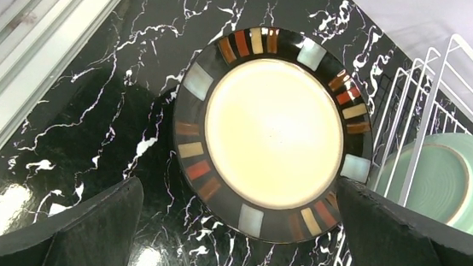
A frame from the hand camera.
### At what distance from the camera does the pale green plate located at x=462, y=189 appear?
362 millimetres

### How wide does the dark plate located at x=282, y=225 measure?
191 millimetres

### what is distance of the rack to the camera
589 millimetres

### Can you tell how far the dark plate located at x=282, y=225 is from the camera?
323 millimetres

